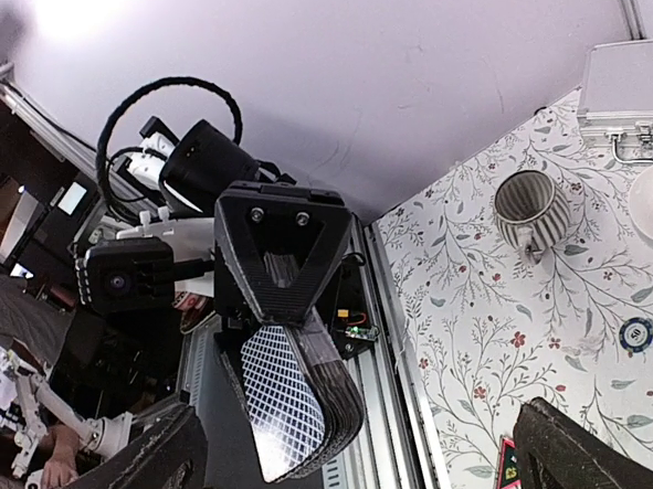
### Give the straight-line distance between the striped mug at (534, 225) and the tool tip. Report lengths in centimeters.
It's 37.8 cm.

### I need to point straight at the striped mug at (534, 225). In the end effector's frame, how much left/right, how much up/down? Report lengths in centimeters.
Go 20.7 cm to the right and 7.4 cm down.

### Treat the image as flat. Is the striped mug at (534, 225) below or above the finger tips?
In the image, the striped mug at (534, 225) is above the finger tips.

